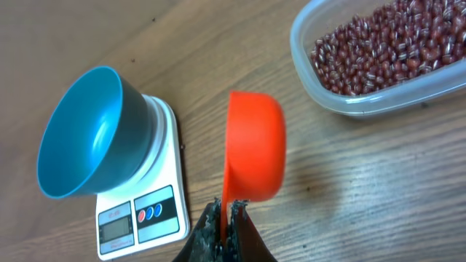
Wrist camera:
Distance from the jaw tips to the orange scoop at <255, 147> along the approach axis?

1 cm.

